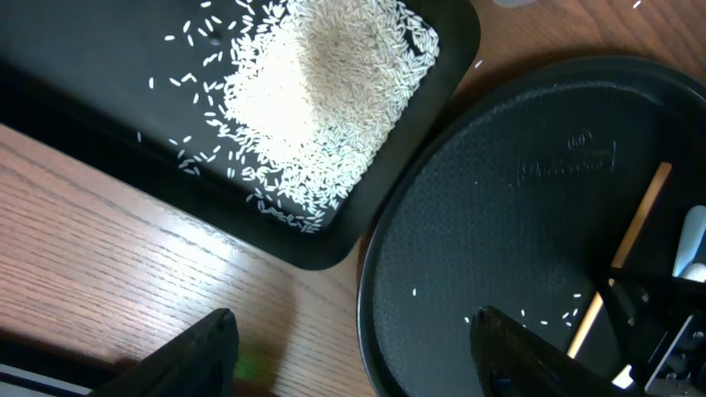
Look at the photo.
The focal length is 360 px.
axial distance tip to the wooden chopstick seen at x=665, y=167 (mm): 210
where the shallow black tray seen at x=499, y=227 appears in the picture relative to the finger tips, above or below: above
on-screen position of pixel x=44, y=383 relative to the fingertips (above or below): below
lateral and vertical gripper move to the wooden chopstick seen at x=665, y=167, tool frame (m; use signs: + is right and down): (0.262, 0.035)
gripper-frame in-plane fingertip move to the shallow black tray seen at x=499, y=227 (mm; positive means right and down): (115, 74)
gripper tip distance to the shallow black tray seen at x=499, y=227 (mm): 223
